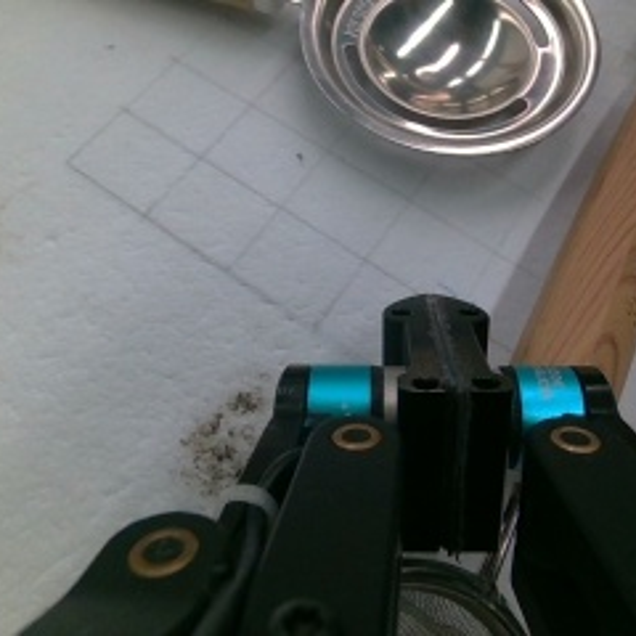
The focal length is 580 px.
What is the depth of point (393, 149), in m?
0.144
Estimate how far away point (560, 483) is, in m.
0.062
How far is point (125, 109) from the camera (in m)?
0.142
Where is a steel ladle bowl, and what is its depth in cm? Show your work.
Location: (462, 75)
Opposite edges: (314, 78), (592, 78)
Apparent span = 592 - 314 = 278 px
Real span ≈ 6.8 cm
Distance = focal length * real span / apparent span = 580 * 6.8 / 278 = 14.2 cm
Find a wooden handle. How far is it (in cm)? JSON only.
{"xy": [581, 332], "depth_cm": 10.3}
